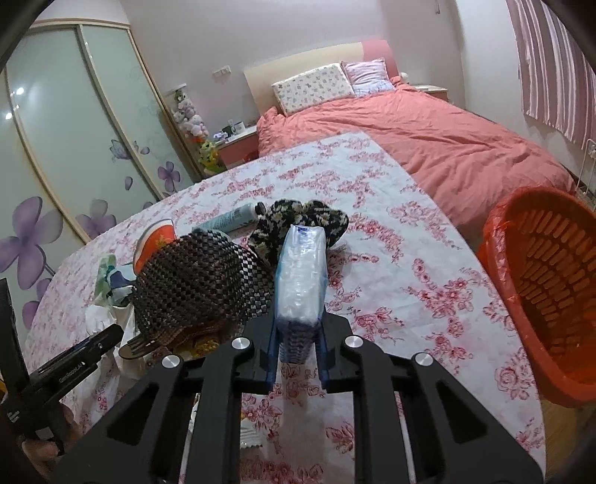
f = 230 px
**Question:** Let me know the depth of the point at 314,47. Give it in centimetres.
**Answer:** 160.3 centimetres

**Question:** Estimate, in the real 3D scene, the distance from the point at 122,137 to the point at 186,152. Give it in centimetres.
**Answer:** 93.0 centimetres

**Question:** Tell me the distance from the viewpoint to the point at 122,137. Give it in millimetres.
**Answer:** 1156 millimetres

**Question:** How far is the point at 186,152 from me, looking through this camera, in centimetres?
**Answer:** 206.3 centimetres

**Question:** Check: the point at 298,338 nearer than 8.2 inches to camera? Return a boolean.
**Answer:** true

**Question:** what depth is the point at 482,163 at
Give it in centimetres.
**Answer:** 59.7 centimetres

